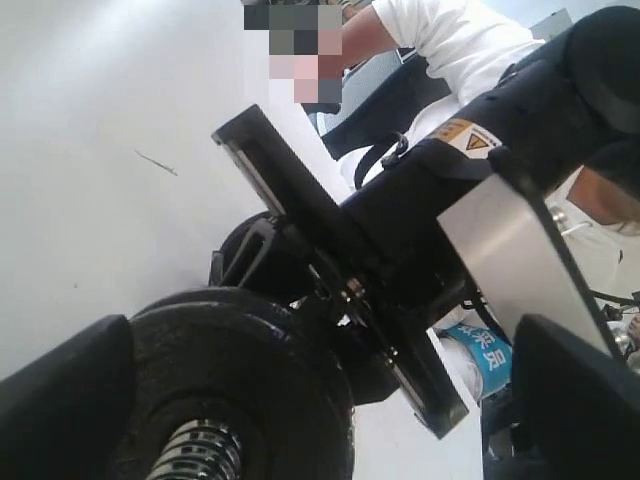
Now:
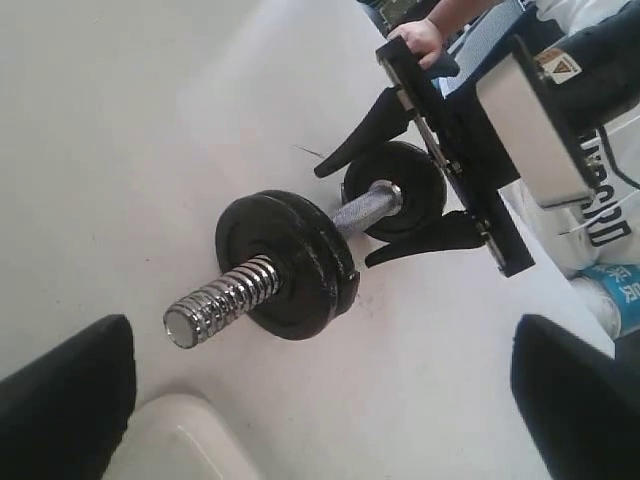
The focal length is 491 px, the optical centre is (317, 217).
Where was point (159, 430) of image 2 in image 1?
out of view
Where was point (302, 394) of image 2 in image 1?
out of view
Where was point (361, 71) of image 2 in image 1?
[243, 81]
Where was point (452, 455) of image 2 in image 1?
out of view
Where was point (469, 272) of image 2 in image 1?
hidden
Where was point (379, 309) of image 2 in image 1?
hidden
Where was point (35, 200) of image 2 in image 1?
out of view
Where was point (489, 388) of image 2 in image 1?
out of view
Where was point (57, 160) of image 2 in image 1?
out of view
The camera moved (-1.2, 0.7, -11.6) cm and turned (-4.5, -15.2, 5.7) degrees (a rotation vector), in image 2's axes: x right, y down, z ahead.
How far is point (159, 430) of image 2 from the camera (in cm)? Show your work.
Match in image 1: out of view, so can't triangulate
Depth ~ 25.8 cm
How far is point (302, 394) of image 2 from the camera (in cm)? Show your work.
Match in image 1: out of view, so can't triangulate
Depth ~ 31.8 cm
